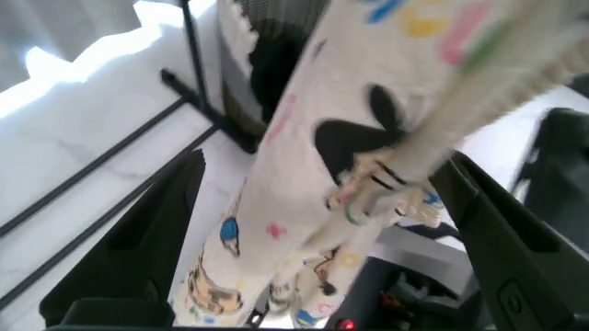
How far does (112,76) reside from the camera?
926mm

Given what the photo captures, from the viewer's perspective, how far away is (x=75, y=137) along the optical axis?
0.82 metres

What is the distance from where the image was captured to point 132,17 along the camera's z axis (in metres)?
0.99

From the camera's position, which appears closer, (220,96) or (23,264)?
(23,264)

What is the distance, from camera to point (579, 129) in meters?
0.39

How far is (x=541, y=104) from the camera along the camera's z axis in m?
1.16

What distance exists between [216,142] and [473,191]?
0.82 meters

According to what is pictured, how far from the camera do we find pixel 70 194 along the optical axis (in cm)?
75.0

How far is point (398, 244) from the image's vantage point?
549 mm

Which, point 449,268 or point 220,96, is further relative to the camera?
point 220,96

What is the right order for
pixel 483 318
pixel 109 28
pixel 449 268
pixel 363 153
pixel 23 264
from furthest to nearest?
pixel 109 28, pixel 23 264, pixel 449 268, pixel 483 318, pixel 363 153

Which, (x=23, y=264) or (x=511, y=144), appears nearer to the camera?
(x=23, y=264)

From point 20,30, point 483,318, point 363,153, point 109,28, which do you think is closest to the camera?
point 363,153

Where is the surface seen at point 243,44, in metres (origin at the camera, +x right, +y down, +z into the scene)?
(-0.084, -0.217, 0.521)

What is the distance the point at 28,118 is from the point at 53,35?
0.819 ft

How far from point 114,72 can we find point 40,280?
2.033 feet

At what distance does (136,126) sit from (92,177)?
0.19 metres

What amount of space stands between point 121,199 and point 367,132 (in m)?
0.83

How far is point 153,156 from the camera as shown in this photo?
0.83 meters

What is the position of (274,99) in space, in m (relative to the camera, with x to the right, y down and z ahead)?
(-0.027, -0.109, 0.475)

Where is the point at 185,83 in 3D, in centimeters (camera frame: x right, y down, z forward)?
(-33.8, -27.3, 95.0)

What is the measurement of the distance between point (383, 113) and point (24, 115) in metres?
1.07

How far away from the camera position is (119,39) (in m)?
0.99
